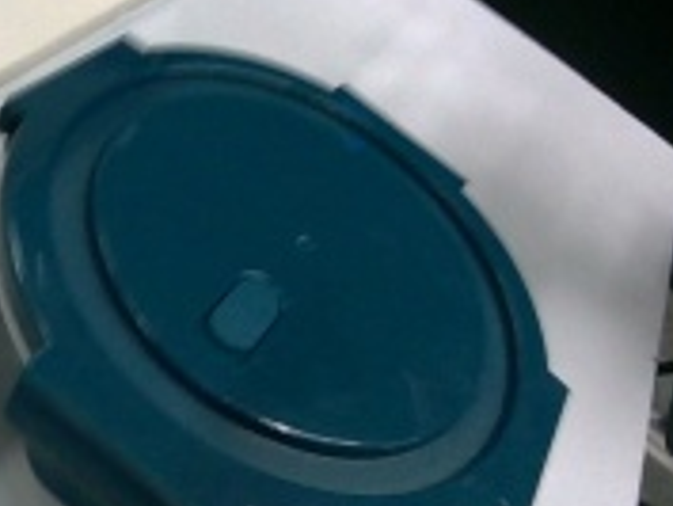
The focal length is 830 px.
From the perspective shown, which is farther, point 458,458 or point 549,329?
point 549,329

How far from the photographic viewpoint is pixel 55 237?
0.169m

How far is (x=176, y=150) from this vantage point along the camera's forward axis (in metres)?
0.205

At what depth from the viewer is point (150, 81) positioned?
8.62 inches

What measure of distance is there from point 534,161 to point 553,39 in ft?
0.663

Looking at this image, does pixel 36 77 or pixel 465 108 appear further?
pixel 465 108

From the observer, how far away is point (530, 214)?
410mm

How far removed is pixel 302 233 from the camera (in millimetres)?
209

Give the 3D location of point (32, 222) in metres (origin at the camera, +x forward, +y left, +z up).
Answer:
(0.168, 0.065, 0.007)

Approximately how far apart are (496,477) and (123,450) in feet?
0.289

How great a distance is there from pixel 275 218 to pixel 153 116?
0.041 metres

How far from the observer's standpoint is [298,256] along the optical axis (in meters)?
0.203

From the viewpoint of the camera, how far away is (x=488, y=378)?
0.705 feet

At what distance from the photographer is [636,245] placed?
44.4 centimetres

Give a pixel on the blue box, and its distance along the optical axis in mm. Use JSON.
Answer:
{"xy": [275, 306], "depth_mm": 188}

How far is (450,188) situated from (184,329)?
0.366 ft

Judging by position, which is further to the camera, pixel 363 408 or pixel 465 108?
pixel 465 108

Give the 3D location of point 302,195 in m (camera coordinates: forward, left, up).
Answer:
(0.219, 0.010, 0.015)
